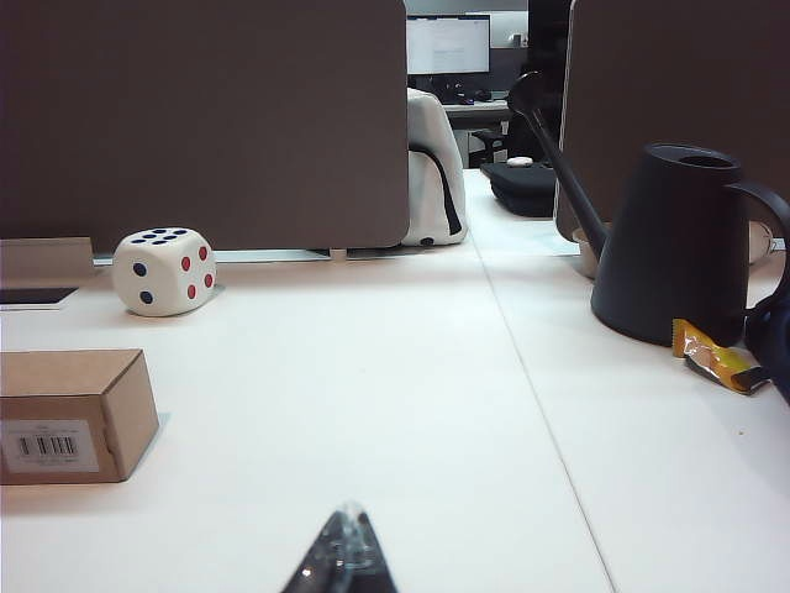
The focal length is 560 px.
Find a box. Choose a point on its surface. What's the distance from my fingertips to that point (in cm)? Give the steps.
Where the fingertips would meet: at (349, 513), depth ≈ 9.6 cm
Box: at (78, 410), depth ≈ 35.2 cm
Forward = object depth − fingertip depth = 35.2 − 9.6 = 25.6 cm
Right of the fingertips ≈ -19.3 cm
Down from the fingertips ≈ 3.5 cm
Straight-line distance = √(forward² + right² + down²) = √(25.6² + (-19.3)² + 3.5²) = 32.3 cm
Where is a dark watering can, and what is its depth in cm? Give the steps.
Position in the image: (673, 253)
Edges: (596, 315), (670, 145)
Size in pixels = √((670 − 596)² + (315 − 145)²) = 185 px
True size ≈ 17.9 cm
Depth = focal length × true size / size in pixels = 560 × 17.9 / 185 = 54.2 cm
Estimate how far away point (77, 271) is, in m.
0.739
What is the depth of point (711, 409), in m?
0.434
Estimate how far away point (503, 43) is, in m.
3.640
